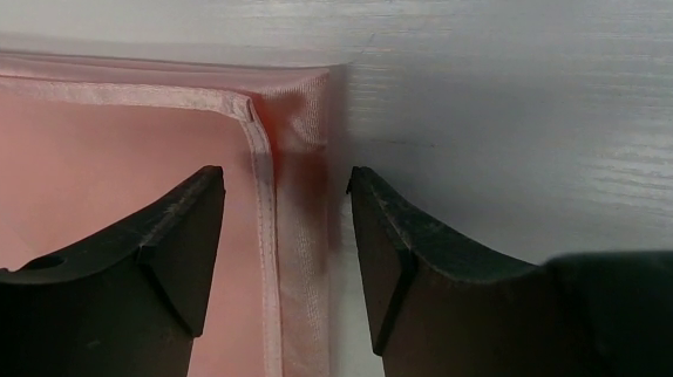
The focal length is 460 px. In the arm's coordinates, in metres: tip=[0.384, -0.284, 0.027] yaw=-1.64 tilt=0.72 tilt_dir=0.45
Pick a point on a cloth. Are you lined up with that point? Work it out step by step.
Cloth: pixel (47, 148)
Spot straight below the gripper: (293, 170)
Offset right in the picture ≈ -0.128 m
Offset up in the picture ≈ -0.011 m, after correcting for the viewing angle (in raw pixels, the point is above the landing spot)
Picture right, in the arm's axes = (cos(yaw), sin(yaw)) = (cos(-1.64), sin(-1.64)) = (-0.069, -0.998)
Picture up, in the arm's axes = (-sin(yaw), cos(yaw)) = (0.998, -0.069)
Move = offset right × picture right + offset up × picture up = -0.128 × (-0.069, -0.998) + (-0.011) × (0.998, -0.069) = (-0.002, 0.129) m
Goal = tip + move = (0.384, -0.284) + (-0.002, 0.129) = (0.382, -0.155) m
Distance to move = √((-0.002)² + 0.129²) = 0.129 m
Lined up (within 0.02 m)? 0.129 ≥ 0.02, so no
